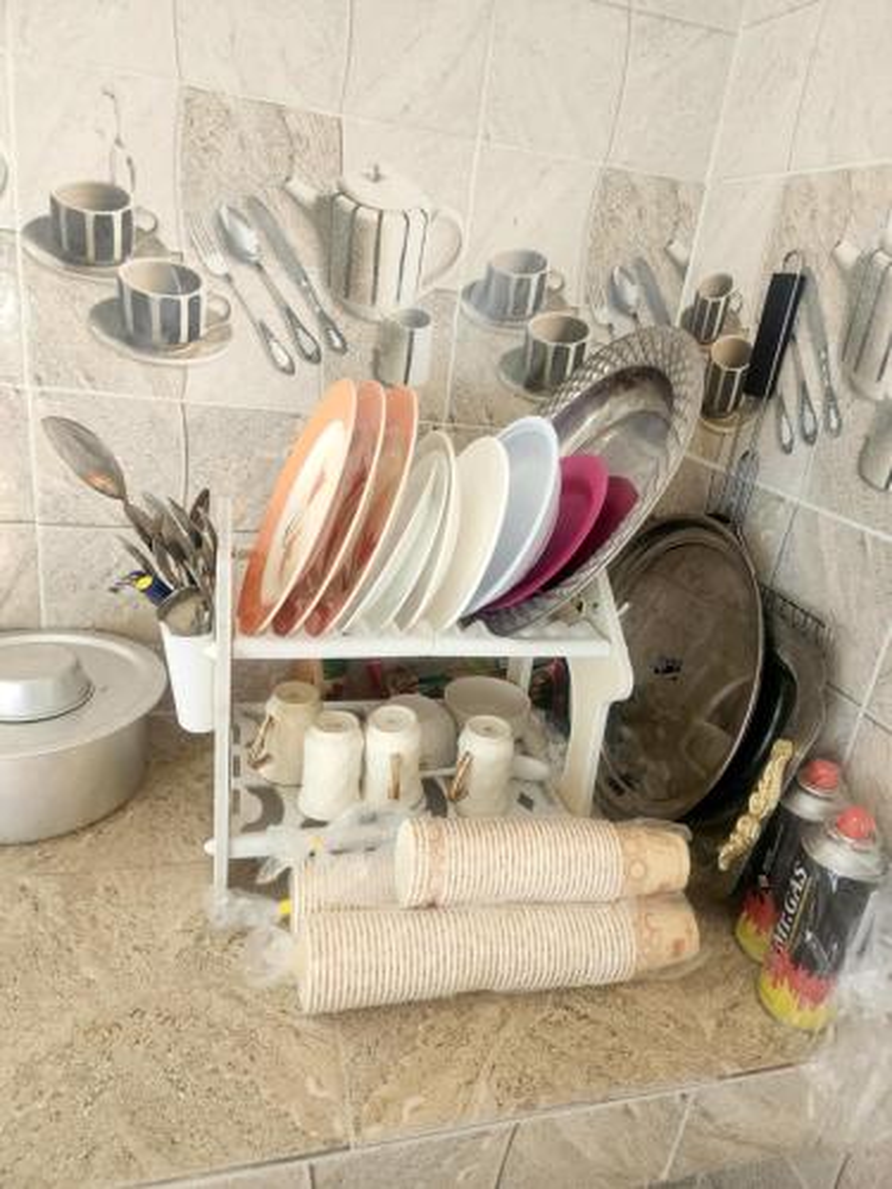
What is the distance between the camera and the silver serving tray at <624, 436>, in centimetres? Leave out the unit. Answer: 100.6
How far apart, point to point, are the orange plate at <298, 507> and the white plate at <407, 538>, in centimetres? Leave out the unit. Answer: 12.1
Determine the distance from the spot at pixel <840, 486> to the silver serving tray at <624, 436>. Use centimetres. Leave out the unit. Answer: 21.1
